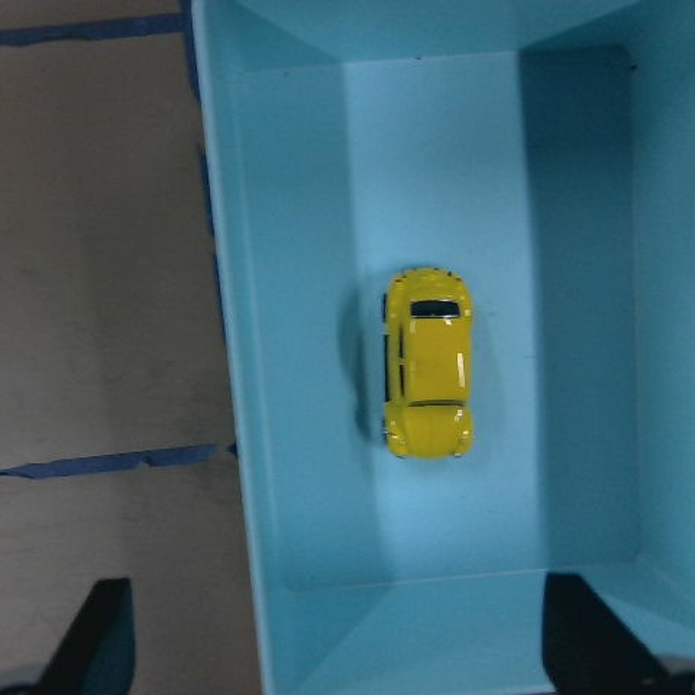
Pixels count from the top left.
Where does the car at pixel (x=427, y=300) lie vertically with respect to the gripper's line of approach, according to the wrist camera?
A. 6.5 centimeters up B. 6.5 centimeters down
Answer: A
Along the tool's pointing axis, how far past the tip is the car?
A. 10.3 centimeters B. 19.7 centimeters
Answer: B
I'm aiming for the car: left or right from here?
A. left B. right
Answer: B
